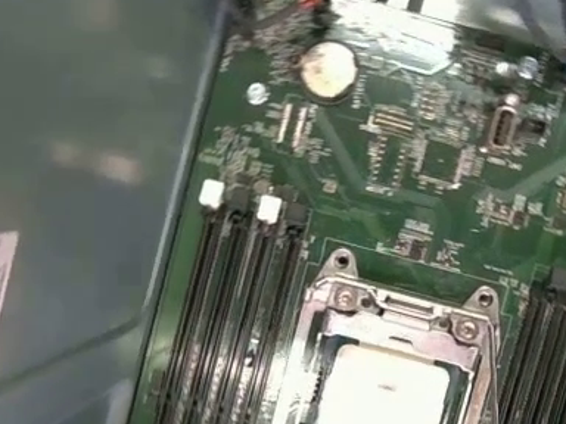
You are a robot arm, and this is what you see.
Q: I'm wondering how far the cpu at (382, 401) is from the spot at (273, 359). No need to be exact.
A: 4 cm
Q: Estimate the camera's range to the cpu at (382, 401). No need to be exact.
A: 21 cm
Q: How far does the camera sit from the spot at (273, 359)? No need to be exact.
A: 22 cm
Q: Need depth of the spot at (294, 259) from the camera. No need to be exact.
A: 22 cm
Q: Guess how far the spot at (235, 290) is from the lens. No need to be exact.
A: 22 cm
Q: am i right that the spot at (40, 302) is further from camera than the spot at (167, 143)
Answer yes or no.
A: No
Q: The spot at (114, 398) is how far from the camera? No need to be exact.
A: 22 cm
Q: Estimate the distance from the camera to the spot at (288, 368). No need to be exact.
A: 22 cm
